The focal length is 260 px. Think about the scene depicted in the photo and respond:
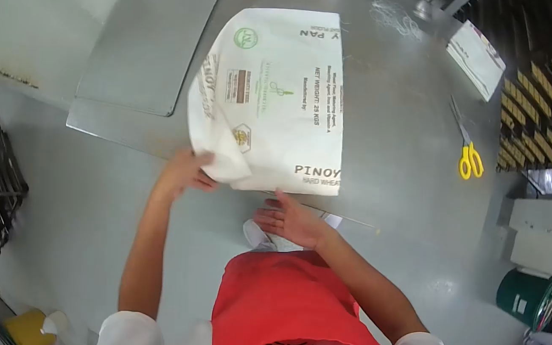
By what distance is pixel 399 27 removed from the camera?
57.5 cm

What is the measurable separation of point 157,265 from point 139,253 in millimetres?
44

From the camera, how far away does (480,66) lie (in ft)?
1.890

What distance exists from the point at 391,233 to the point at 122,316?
605 mm

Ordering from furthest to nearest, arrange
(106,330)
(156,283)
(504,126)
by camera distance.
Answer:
(504,126), (156,283), (106,330)

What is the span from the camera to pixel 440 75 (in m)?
0.574

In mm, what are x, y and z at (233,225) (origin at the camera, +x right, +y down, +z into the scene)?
(-228, 286, 1377)

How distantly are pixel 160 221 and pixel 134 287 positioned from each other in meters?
0.123

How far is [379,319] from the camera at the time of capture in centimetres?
38.3

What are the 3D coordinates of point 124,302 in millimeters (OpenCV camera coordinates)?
(-256, 214, 344)

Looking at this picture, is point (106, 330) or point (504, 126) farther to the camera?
point (504, 126)

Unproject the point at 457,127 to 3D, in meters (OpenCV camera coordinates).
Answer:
(0.483, -0.128, 0.566)

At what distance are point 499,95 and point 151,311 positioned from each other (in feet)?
3.572

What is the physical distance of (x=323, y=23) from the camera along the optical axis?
0.565 meters

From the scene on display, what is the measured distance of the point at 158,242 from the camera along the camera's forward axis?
0.397 metres

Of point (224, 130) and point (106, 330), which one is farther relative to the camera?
point (224, 130)

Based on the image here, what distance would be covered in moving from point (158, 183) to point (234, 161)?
14.8cm

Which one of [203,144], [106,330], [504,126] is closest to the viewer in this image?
[106,330]

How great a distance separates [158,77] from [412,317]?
734 mm

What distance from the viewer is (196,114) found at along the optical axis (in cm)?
50.0

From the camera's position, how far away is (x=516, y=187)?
4.368 feet

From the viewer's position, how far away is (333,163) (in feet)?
1.811
